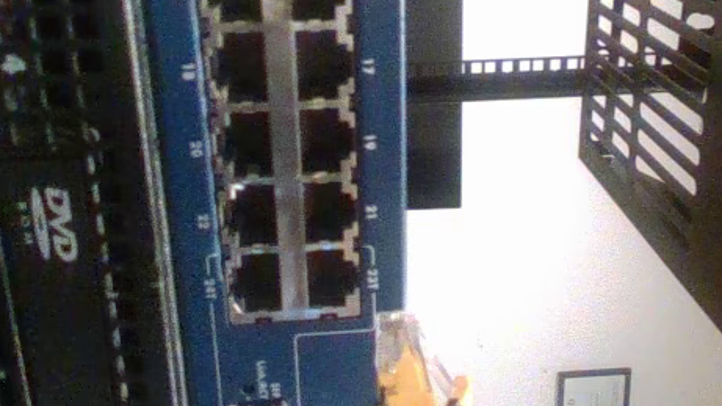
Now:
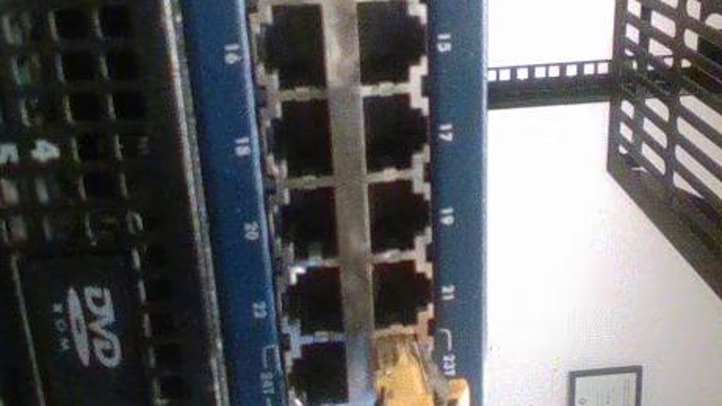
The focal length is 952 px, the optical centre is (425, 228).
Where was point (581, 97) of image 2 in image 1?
[561, 91]
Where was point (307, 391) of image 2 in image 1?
[245, 297]
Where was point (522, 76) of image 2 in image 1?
[507, 69]
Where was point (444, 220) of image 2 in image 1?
[366, 145]
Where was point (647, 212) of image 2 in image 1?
[613, 195]
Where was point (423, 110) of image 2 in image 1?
[348, 46]
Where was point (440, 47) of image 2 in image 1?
out of view
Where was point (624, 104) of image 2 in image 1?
[596, 94]
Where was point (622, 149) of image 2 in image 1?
[593, 137]
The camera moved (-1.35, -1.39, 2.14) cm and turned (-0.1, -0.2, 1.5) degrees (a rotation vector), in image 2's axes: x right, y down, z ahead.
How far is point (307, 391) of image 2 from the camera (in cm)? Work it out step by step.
In image 1: (245, 297)
Lens distortion: small
Without the rotation = (245, 297) rotated by (0.1, 0.2, -1.5) degrees = (250, 300)
Parallax in y = 300 − 391 = -91 px
Pixels from centre = 300 − 228 = 72 px
Depth = (focal length × move down − pixels from centre × move ahead) ÷ parallax = (952 × (-1.39) − 72 × 2.14) ÷ (-91) = (-1323.28 − 154.08) ÷ (-91) = -1477.36 ÷ (-91) = 16.2 cm
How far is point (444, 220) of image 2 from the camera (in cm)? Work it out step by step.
In image 1: (366, 145)
Lens distortion: small
Without the rotation = (366, 145) rotated by (0.1, 0.2, -1.5) degrees = (367, 145)
Parallax in x = 367 − 444 = -77 px
Pixels from centre = 367 − 425 = -58 px
Depth = (focal length × move right − pixels from centre × move ahead) ÷ parallax = (952 × (-1.35) − (-58) × 2.14) ÷ (-77) = (-1285.2 − (-124.12)) ÷ (-77) = -1161.08 ÷ (-77) = 15.1 cm
